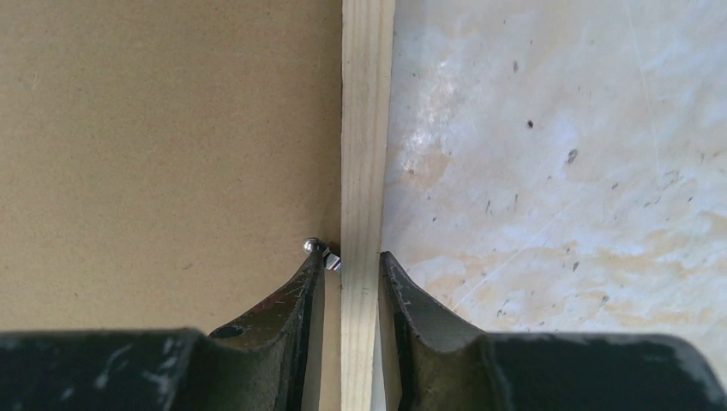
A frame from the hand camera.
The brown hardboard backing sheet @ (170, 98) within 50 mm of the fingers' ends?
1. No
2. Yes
1. No

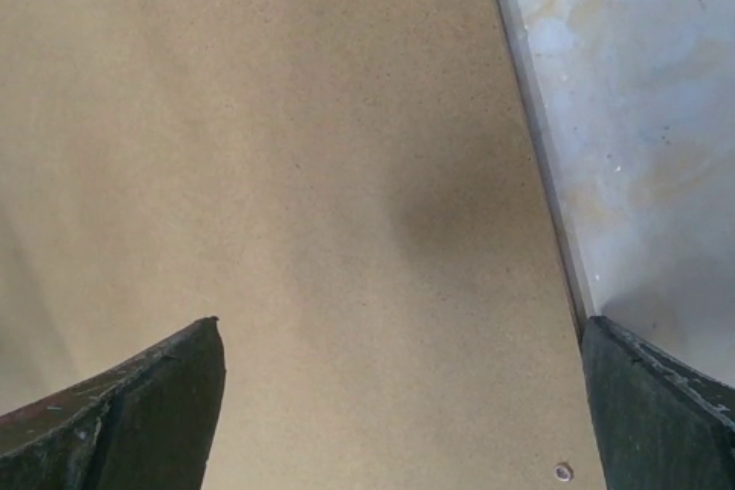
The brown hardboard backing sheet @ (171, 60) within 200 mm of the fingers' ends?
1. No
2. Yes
2. Yes

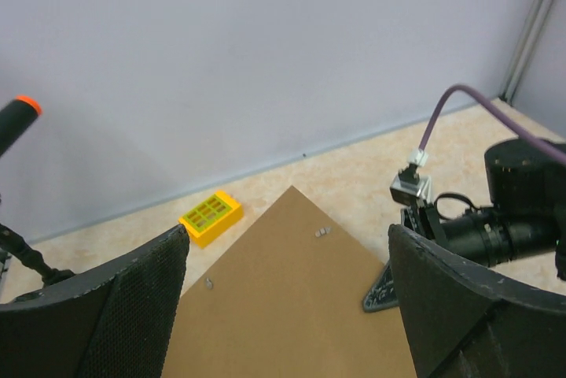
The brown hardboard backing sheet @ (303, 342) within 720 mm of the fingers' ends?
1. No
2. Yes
2. Yes

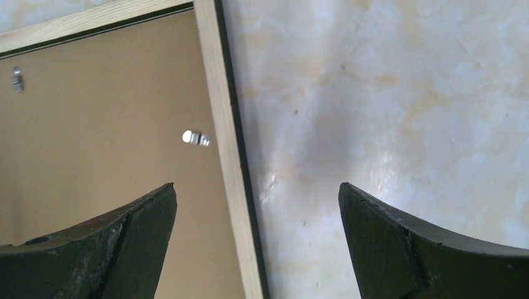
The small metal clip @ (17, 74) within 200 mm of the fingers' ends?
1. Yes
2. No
2. No

